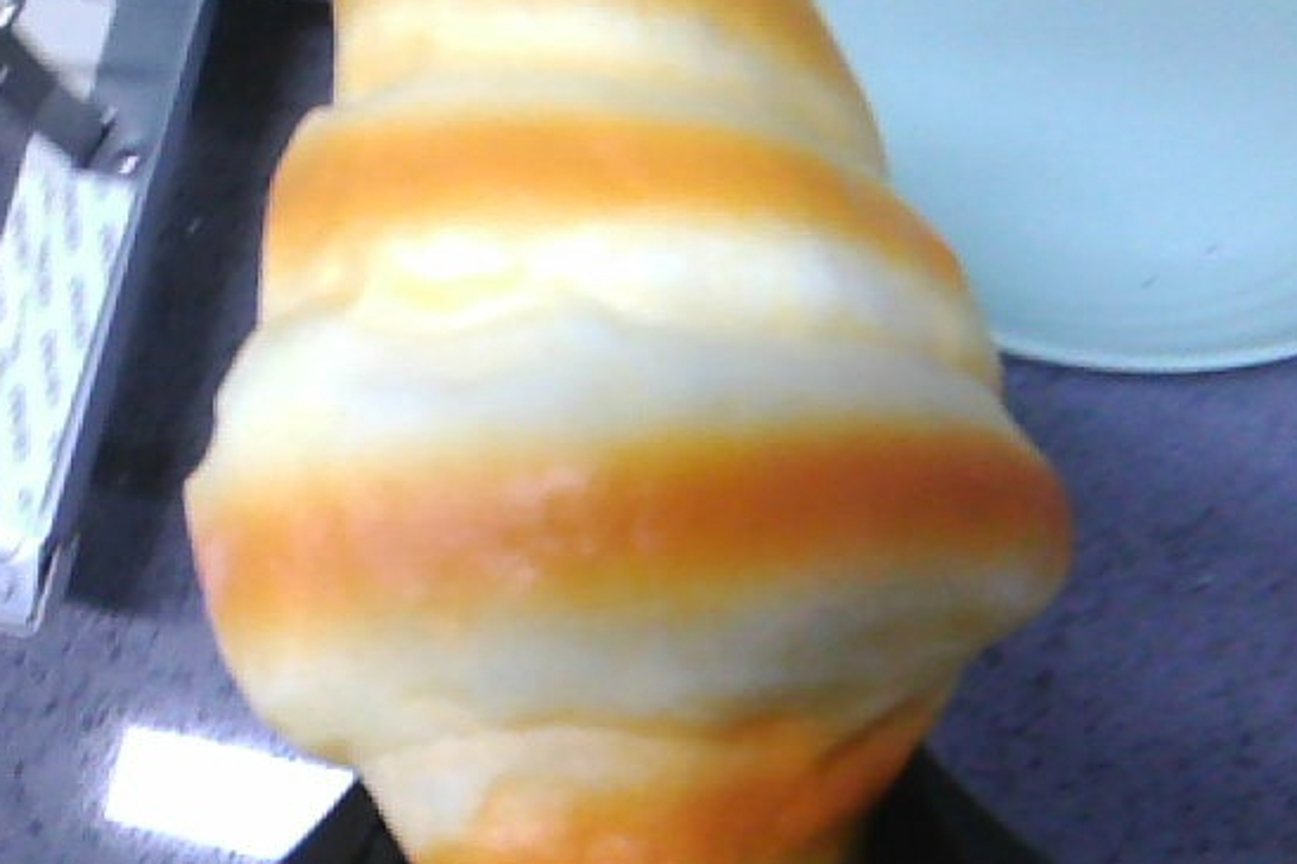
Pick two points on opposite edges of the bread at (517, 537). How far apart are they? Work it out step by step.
Actual size: about 7.2 cm
Edges: (192, 537), (1068, 537)
Apparent size = 1068 - 192 = 876 px
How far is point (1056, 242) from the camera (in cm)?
26.5
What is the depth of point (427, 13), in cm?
10.3
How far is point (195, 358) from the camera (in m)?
0.282
